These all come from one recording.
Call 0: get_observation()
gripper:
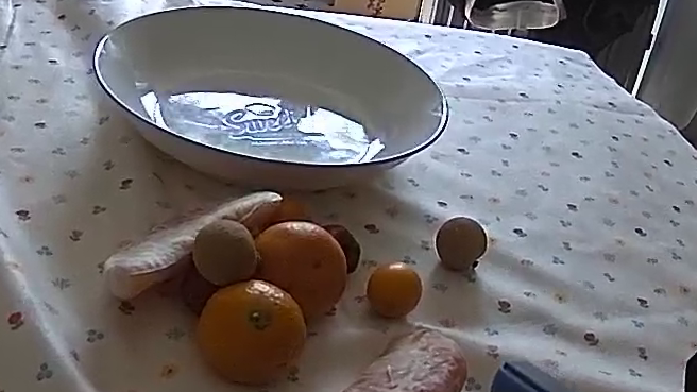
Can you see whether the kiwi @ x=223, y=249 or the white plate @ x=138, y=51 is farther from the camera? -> white plate
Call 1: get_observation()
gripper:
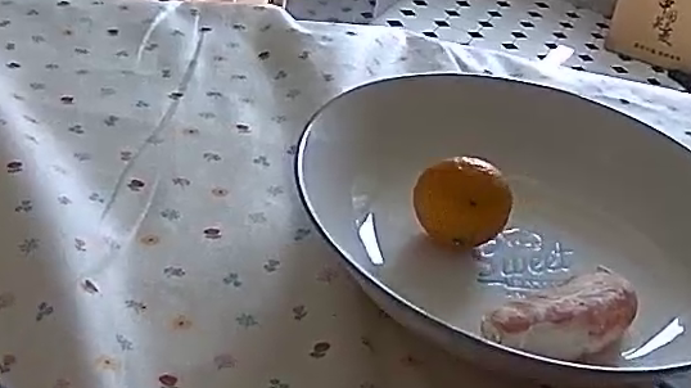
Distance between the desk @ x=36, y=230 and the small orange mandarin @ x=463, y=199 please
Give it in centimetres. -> 16.8
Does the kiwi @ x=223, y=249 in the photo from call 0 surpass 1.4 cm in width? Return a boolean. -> true
